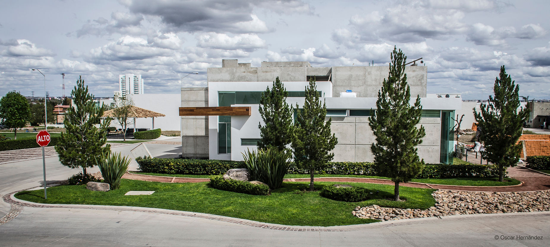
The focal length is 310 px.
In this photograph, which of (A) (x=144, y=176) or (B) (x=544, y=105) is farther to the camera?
(B) (x=544, y=105)

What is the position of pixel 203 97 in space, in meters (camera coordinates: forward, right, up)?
(25.44, -5.84, 2.13)

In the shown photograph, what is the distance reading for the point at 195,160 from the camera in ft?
66.4

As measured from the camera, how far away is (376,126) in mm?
12703

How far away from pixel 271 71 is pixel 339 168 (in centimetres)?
1018

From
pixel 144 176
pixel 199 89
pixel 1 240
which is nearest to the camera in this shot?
pixel 1 240

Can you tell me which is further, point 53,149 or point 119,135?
point 119,135

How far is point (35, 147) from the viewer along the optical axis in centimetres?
3300

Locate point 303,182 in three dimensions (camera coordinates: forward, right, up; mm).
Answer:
(17219, 1558, -3231)

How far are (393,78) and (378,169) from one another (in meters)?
3.80

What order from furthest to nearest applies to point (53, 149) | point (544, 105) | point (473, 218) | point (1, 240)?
point (544, 105)
point (53, 149)
point (473, 218)
point (1, 240)

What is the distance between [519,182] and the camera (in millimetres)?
17484

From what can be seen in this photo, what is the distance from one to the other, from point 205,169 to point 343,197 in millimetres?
9697

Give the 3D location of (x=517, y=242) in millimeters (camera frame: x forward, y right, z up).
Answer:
(8953, 6958, -3394)

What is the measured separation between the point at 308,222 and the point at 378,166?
4354mm

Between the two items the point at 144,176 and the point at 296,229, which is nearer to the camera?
the point at 296,229

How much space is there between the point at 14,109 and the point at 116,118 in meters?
12.9

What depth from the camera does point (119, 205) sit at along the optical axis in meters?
12.4

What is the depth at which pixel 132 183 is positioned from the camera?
1609 centimetres

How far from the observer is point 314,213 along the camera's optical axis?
37.4ft

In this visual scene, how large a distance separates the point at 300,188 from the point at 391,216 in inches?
203

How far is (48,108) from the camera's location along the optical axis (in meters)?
77.7

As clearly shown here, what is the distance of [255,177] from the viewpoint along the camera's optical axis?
614 inches
